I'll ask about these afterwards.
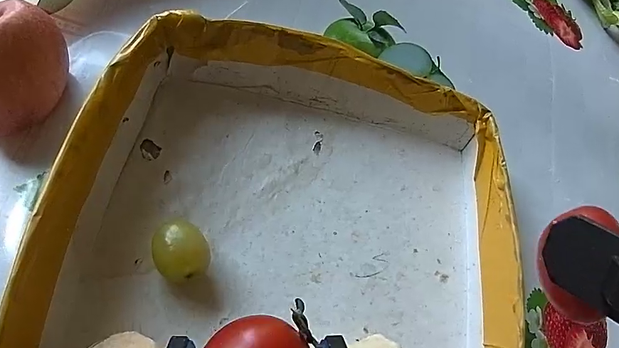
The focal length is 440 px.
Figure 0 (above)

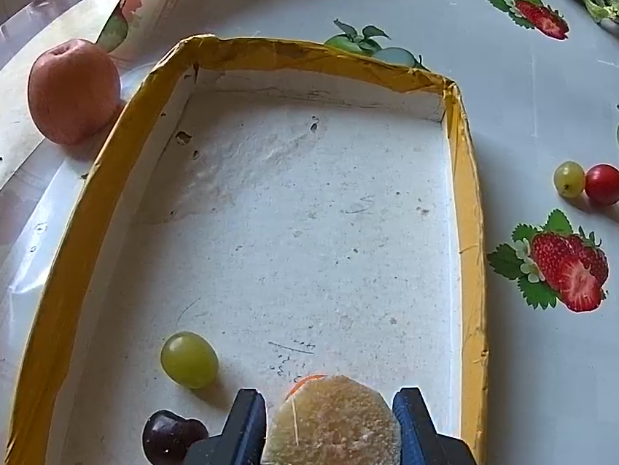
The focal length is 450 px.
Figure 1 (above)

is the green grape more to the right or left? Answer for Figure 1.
left
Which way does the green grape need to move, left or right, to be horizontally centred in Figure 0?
right
